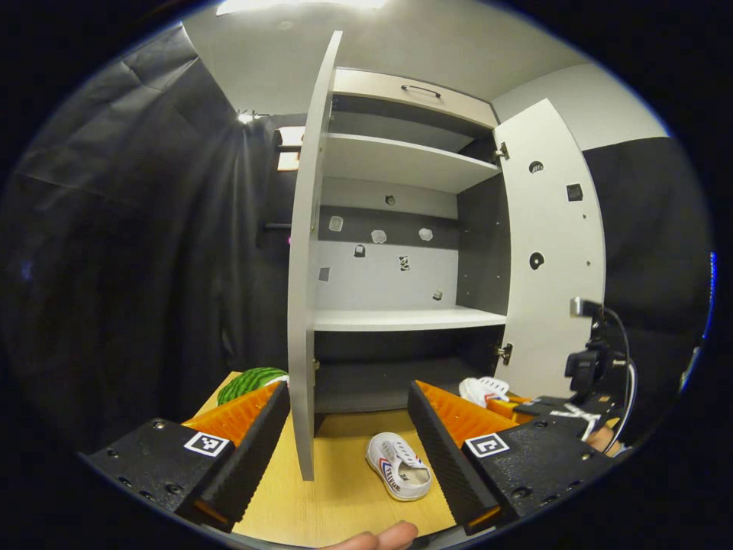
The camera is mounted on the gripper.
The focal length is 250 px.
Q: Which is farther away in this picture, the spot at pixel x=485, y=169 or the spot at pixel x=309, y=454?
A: Between the spot at pixel x=485, y=169 and the spot at pixel x=309, y=454, the greater distance from the camera belongs to the spot at pixel x=485, y=169.
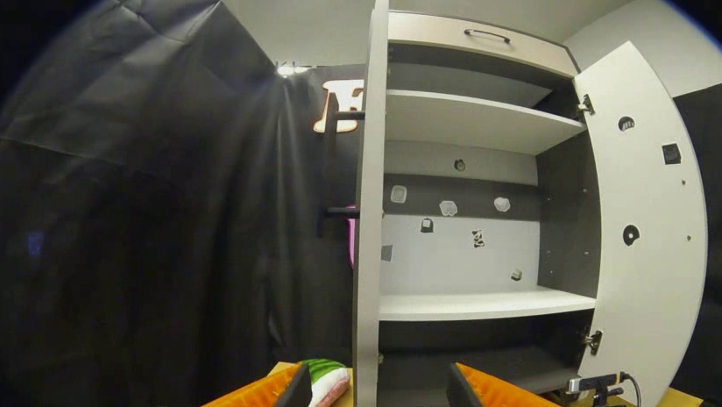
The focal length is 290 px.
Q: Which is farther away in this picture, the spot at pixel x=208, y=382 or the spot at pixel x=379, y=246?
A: Between the spot at pixel x=208, y=382 and the spot at pixel x=379, y=246, the greater distance from the camera belongs to the spot at pixel x=208, y=382.
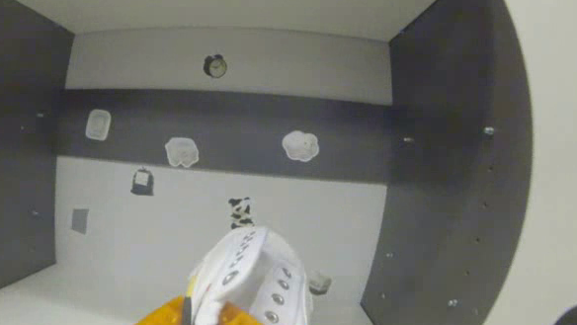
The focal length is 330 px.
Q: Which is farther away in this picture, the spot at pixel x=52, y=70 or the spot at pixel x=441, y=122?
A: Between the spot at pixel x=52, y=70 and the spot at pixel x=441, y=122, the greater distance from the camera belongs to the spot at pixel x=52, y=70.
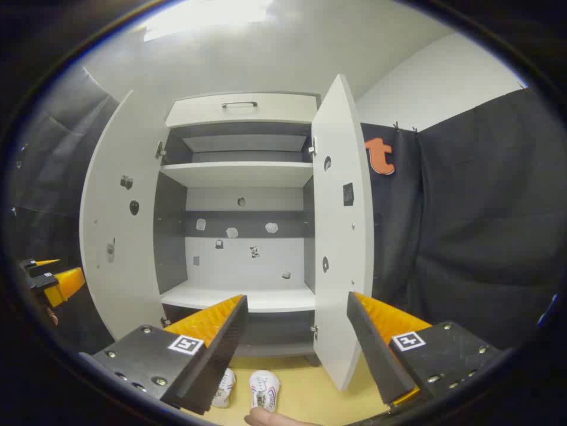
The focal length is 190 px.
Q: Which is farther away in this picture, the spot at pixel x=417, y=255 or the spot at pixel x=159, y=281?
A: Between the spot at pixel x=417, y=255 and the spot at pixel x=159, y=281, the greater distance from the camera belongs to the spot at pixel x=417, y=255.
